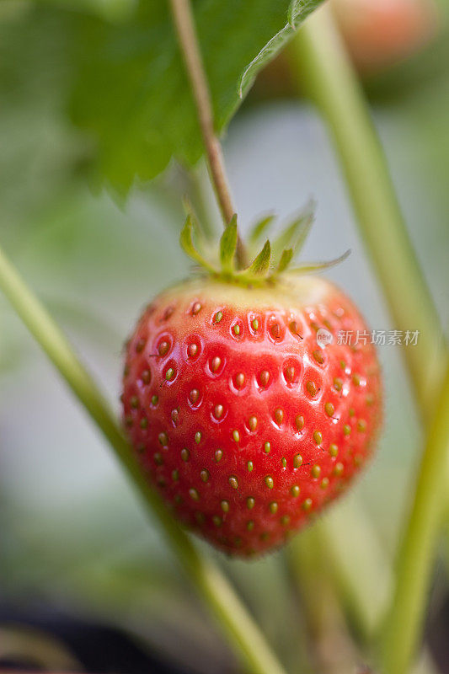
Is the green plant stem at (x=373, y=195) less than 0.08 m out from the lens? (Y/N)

N.

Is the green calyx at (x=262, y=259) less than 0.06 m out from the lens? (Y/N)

N.

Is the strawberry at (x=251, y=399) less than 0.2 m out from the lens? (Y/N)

Y.

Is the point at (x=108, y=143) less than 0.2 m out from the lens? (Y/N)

Y.

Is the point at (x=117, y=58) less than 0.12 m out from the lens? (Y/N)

N.

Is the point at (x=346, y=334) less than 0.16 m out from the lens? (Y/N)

Y.

